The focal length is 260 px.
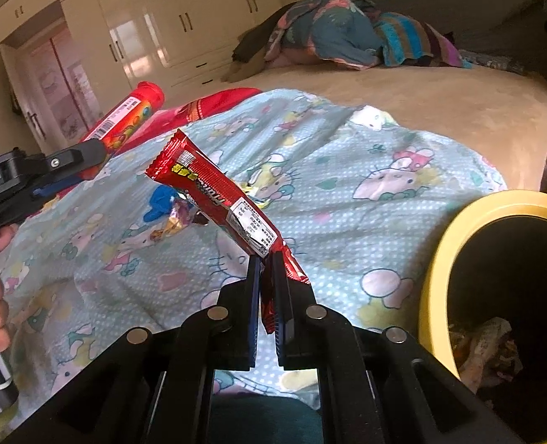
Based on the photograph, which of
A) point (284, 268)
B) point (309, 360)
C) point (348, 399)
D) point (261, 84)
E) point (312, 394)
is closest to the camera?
point (348, 399)

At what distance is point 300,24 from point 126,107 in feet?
4.143

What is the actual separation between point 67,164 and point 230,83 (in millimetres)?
1563

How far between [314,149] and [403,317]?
265mm

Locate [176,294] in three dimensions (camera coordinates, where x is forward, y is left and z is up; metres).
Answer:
(0.222, 0.089, -0.069)

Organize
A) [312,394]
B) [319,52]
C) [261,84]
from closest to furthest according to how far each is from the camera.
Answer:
[312,394] → [319,52] → [261,84]

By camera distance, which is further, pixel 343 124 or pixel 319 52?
pixel 319 52

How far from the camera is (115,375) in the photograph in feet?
0.158

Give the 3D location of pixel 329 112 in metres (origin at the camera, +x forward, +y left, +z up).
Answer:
(0.459, -0.110, 0.209)

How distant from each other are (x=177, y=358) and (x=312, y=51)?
110.6 cm

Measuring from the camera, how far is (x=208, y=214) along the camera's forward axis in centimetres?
12.5

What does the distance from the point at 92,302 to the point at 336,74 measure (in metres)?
1.059

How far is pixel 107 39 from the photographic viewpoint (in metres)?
1.690

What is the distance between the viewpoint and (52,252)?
1.122 feet

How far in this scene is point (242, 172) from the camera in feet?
1.291

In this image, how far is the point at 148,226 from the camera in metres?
0.347

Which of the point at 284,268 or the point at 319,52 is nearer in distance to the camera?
the point at 284,268

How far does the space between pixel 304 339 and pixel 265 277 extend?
4.6cm

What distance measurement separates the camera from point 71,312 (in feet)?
0.746

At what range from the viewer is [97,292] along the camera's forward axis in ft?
0.742

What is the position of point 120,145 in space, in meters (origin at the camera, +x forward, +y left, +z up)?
(0.156, 0.110, 0.054)

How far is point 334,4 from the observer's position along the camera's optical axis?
30.75 inches

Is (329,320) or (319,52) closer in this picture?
(329,320)
